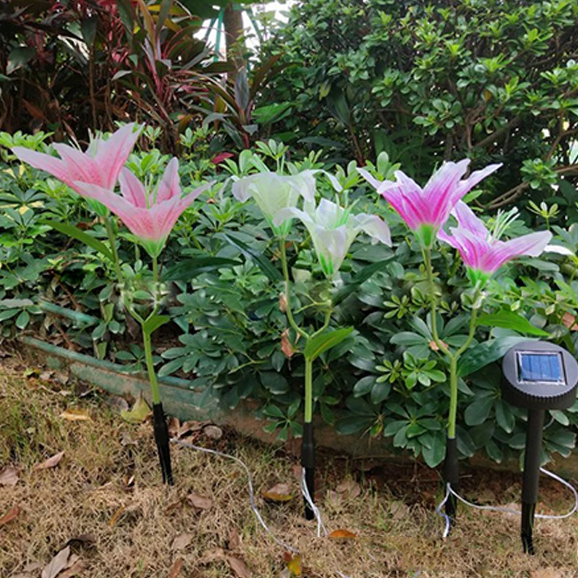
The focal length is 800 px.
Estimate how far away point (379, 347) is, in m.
1.189
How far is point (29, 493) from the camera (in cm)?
120.5
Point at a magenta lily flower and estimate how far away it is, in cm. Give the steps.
Position in the image: (430, 196)
Edges: (392, 205), (501, 165)
Apparent size = sqrt((501 - 392)**2 + (205 - 165)**2) = 116 px
Actual size ~ 14.1 cm
Depth = focal length * actual size / apparent size = 800 * 14.1 / 116 = 97.2 cm
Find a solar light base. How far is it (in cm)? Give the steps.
Position in the image: (308, 465)
Edges: (307, 422), (310, 519)
Apparent size = sqrt((310 - 307)**2 + (519 - 422)**2) = 97 px
Actual size ~ 13.4 cm
Depth = focal length * actual size / apparent size = 800 * 13.4 / 97 = 110.5 cm
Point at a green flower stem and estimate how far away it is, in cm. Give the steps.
Position in the image: (433, 300)
Edges: (426, 247), (443, 352)
Apparent size = sqrt((443 - 426)**2 + (352 - 247)**2) = 106 px
Actual size ~ 13.9 cm
Depth = focal length * actual size / apparent size = 800 * 13.9 / 106 = 104.9 cm
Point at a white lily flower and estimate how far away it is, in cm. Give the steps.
Position in the image: (335, 230)
Edges: (273, 219), (390, 240)
Apparent size = sqrt((390 - 273)**2 + (240 - 219)**2) = 119 px
Actual size ~ 14.8 cm
Depth = focal length * actual size / apparent size = 800 * 14.8 / 119 = 99.5 cm
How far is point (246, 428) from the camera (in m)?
1.369
